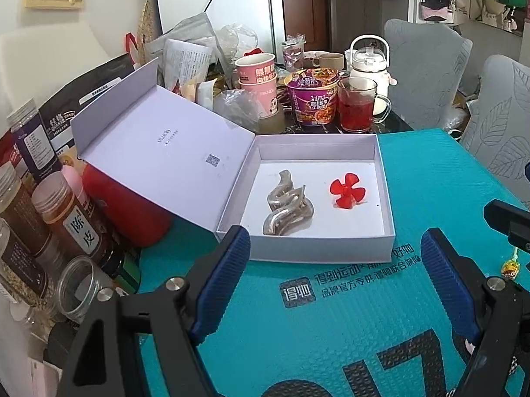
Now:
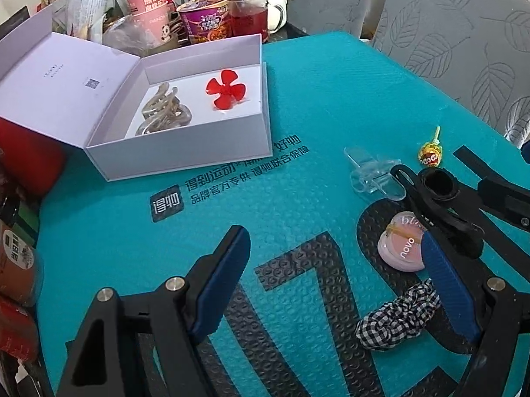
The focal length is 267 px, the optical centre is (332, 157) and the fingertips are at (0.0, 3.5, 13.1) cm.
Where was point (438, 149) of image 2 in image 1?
[516, 266]
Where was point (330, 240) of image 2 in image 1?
[434, 335]
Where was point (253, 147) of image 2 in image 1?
[379, 256]
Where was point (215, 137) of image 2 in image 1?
[349, 247]
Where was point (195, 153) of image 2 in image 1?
[327, 254]
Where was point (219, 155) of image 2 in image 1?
[348, 258]
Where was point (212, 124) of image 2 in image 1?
[350, 239]
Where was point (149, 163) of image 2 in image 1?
[280, 254]
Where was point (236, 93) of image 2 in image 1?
[356, 195]
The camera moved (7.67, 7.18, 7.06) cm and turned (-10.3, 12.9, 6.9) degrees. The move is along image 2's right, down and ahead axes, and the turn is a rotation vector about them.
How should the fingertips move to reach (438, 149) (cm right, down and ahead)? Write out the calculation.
In image 1: (516, 266)
Lens distortion: too large to triangulate
Depth ≈ 26.2 cm
Right of the camera ≈ 11.0 cm
Down from the camera ≈ -0.8 cm
From the fingertips = (right, down, depth) - fingertips = (11.0, -0.8, 26.2) - (0.0, 3.5, 13.1) = (11.0, -4.3, 13.1) cm
Would the fingertips close on that exact spot? no
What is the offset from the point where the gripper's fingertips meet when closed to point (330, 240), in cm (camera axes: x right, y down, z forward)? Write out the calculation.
In image 1: (434, 335)
Lens distortion: too large to triangulate
Depth ≈ 21.6 cm
Right of the camera ≈ -0.2 cm
Down from the camera ≈ 6.9 cm
From the fingertips = (right, down, depth) - fingertips = (-0.2, 6.9, 21.6) - (0.0, 3.5, 13.1) = (-0.2, 3.4, 8.5) cm
Would the fingertips close on that exact spot? no
